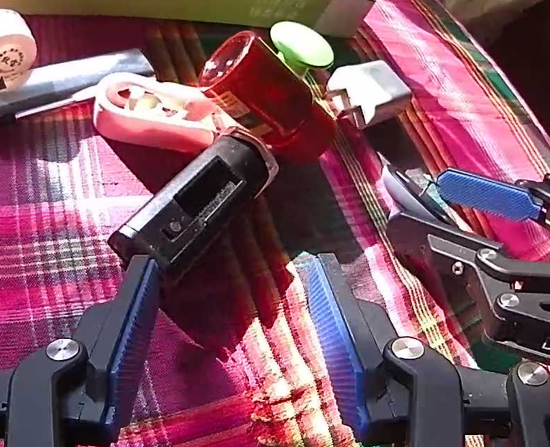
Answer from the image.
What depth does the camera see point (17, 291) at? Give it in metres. Approximately 0.116 m.
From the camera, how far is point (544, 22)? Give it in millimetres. Approximately 725 mm.
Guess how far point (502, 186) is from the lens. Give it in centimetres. Approximately 20.1 cm.
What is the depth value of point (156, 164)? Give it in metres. Approximately 0.162 m.
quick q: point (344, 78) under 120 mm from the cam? No.
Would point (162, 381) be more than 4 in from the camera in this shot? Yes.
